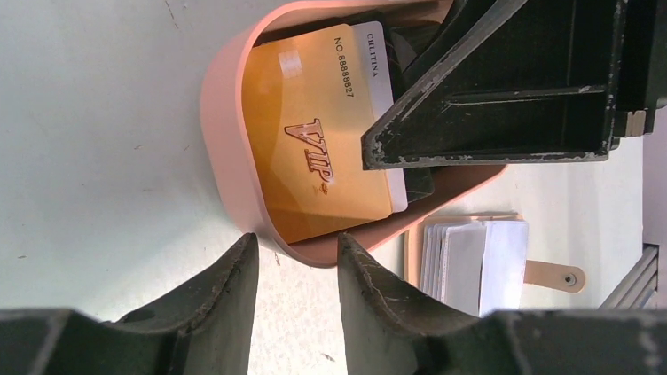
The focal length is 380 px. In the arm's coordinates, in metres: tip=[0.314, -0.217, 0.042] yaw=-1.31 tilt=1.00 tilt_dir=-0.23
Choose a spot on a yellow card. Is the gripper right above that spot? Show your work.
Yellow card: at (305, 92)
Going straight down, the gripper lands at: (274, 235)
Gap right in the picture ≈ 0.012 m
Gap up in the picture ≈ 0.061 m
Picture right, in the arm's axes = (cos(yaw), sin(yaw)) = (cos(-1.31), sin(-1.31)) = (0.258, -0.966)
Picture up, in the arm's axes = (-sin(yaw), cos(yaw)) = (0.966, 0.258)
Move = gap right * picture right + gap up * picture up = 0.012 * (0.258, -0.966) + 0.061 * (0.966, 0.258) = (0.062, 0.004) m
Target = tip + move = (0.314, -0.217) + (0.062, 0.004) = (0.376, -0.213) m
Distance to move = sqrt(0.062^2 + 0.004^2) = 0.062 m
Lined up (within 0.02 m)? 0.062 >= 0.02, so no
